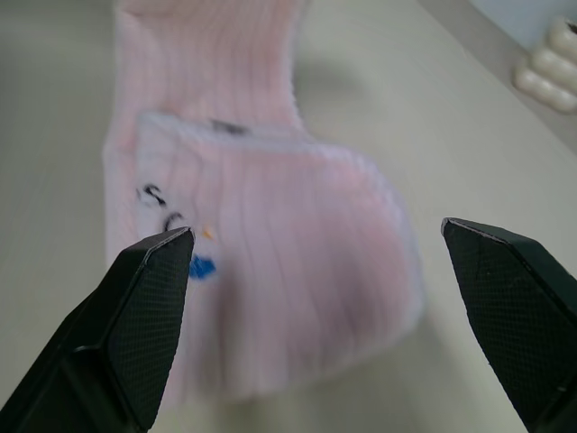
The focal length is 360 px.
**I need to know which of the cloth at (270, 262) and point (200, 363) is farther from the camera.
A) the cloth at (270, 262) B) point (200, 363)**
A

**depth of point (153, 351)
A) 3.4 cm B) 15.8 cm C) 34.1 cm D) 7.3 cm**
D

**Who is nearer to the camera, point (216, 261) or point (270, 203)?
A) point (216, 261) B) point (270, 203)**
A

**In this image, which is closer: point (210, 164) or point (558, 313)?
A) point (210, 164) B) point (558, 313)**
B

